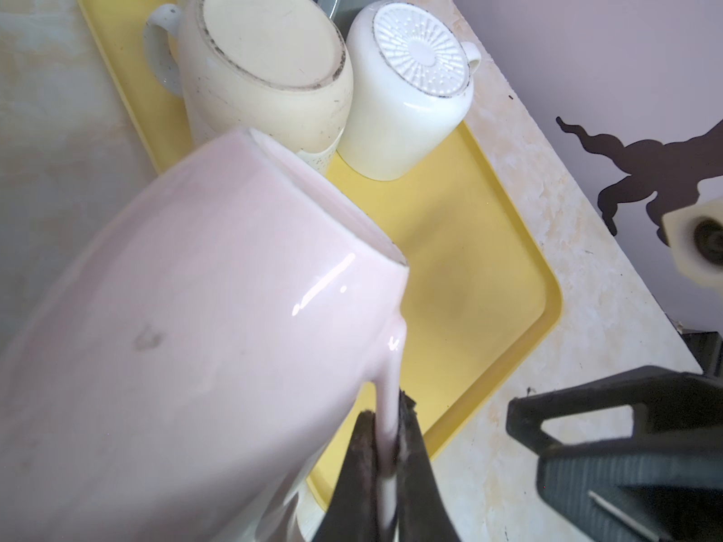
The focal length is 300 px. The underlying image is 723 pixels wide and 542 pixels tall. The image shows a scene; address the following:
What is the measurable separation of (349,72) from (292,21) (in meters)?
0.035

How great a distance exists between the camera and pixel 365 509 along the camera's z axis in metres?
0.063

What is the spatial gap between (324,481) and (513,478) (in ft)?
0.492

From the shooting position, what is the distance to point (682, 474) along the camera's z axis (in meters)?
0.085

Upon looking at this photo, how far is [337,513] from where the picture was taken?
0.061 m

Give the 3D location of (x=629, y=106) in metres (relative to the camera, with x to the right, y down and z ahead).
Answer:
(0.335, -0.191, 0.348)

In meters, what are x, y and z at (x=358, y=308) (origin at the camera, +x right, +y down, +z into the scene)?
(0.000, 0.007, 0.061)

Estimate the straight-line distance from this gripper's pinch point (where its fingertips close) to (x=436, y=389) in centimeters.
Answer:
14.5

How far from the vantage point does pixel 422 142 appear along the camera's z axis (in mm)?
207

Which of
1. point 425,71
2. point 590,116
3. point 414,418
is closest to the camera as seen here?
point 414,418

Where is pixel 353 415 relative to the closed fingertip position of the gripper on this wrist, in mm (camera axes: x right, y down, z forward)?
(-10, 41, 106)

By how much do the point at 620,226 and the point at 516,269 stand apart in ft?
0.893

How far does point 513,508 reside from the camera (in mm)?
225

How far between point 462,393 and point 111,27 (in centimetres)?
34.8

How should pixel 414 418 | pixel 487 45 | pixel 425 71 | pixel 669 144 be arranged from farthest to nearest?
pixel 487 45 > pixel 669 144 > pixel 425 71 > pixel 414 418

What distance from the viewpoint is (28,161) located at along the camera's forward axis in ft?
0.595

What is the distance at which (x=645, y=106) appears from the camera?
336mm

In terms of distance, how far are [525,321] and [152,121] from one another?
32.7 cm

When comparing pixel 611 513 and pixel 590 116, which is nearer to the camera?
pixel 611 513

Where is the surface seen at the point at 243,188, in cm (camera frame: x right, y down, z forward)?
(-2.1, -1.4, 5.5)

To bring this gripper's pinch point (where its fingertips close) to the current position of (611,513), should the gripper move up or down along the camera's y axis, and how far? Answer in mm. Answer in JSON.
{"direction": "down", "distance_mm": 27}

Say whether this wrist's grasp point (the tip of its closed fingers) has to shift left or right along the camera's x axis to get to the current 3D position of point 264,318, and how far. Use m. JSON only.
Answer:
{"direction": "left", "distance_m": 0.022}

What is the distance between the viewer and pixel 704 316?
39.2 cm

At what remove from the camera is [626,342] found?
0.320 meters

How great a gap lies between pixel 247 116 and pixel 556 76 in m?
0.448

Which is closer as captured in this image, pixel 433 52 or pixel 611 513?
pixel 611 513
